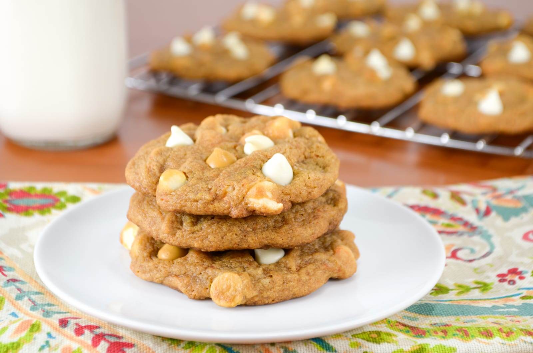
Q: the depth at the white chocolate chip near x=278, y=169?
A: 38.3 cm
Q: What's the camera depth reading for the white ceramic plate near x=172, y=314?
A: 36.7 cm
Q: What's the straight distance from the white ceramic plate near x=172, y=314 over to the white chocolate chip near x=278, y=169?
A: 6.8 cm
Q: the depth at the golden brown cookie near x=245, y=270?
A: 38.6 cm
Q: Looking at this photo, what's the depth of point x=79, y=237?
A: 42.5 cm
